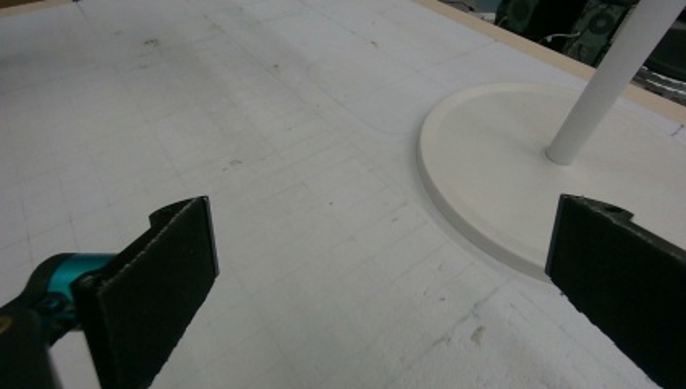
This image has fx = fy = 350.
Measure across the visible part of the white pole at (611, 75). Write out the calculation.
Actual span ≈ 1.8 cm
Opposite edges: (599, 66), (625, 85)
Span in the image = √((625 − 599)² + (85 − 66)²) = 32 px
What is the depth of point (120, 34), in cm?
40.8
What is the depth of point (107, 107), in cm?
31.1
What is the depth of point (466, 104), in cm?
30.1
